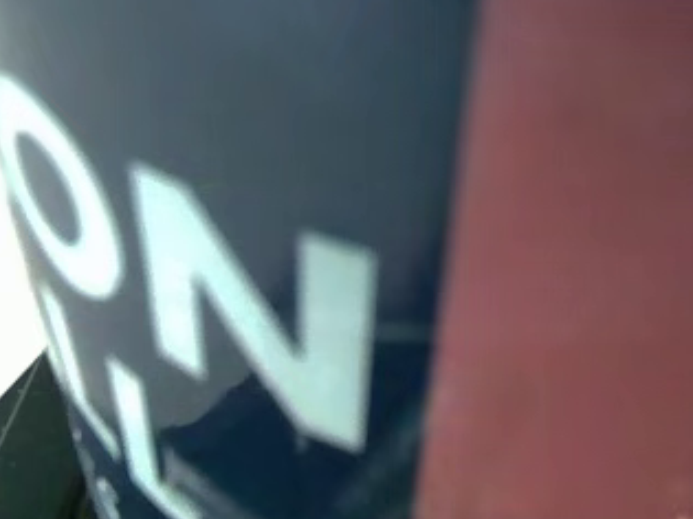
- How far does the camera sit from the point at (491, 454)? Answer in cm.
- It's about 4.8cm away.
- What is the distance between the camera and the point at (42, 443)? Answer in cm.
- It's about 7.3cm away.
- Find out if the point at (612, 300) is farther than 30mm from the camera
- yes
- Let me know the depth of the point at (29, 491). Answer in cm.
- Estimated at 6.9cm.
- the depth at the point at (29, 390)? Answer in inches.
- Its depth is about 3.1in.
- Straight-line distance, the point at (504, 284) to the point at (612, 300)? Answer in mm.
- About 6mm.
